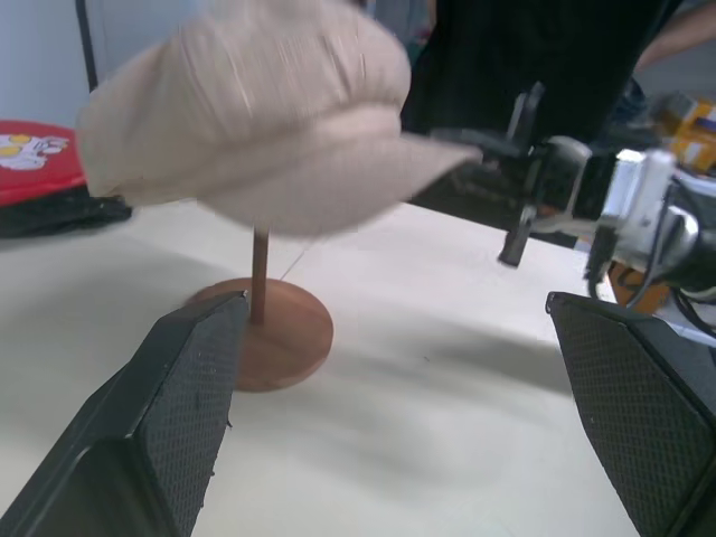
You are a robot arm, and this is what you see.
How far is the spot at [7, 201] from me, looking through this camera? Somewhere near 44.4 centimetres.
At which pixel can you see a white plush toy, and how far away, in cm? I don't see a white plush toy.
how far away is the cap seen at [257, 113] from the spot at [480, 507] approx 27.2 centimetres
